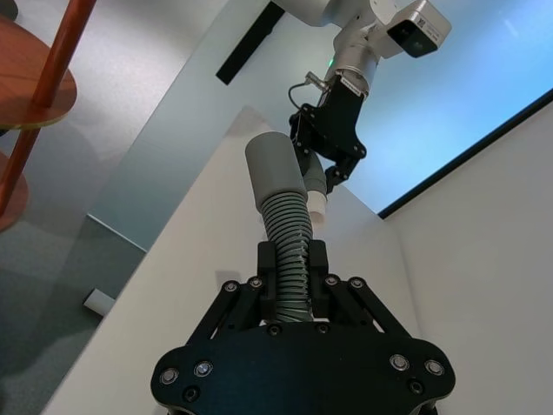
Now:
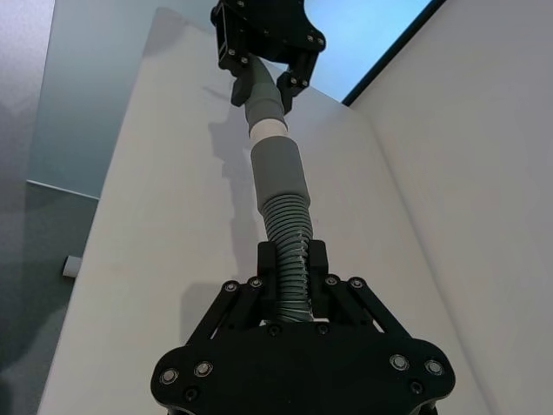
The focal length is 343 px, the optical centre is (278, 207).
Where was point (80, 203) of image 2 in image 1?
[122, 245]
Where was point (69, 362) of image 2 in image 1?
[114, 329]
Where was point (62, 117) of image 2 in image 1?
[138, 169]
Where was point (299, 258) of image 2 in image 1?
moved
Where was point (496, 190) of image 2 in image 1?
[507, 320]
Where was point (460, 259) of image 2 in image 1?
[464, 382]
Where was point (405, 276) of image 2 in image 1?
hidden
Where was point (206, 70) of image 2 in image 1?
hidden
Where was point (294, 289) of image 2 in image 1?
moved
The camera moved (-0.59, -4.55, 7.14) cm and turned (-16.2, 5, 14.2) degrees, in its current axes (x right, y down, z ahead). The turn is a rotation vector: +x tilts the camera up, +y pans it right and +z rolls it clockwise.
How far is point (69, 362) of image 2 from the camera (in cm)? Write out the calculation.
Same point in image 1: (114, 329)
Lens distortion: small
Without the rotation = (114, 329) rotated by (16.2, -5, -14.2) degrees = (112, 269)
Disparity in y = 269 - 362 = -93 px
Pixels from centre = 269 - 207 = 62 px
Depth = (focal length · move down - pixels from centre · move ahead) / disparity = (343 · (-4.55) - 62 · 7.14) / (-93) = (-1560.65 - 442.68) / (-93) = -2003.33 / (-93) = 21.5 cm
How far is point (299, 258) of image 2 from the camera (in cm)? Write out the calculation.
Same point in image 1: it moved, so can't triangulate
Depth by eye ≈ 16.7 cm
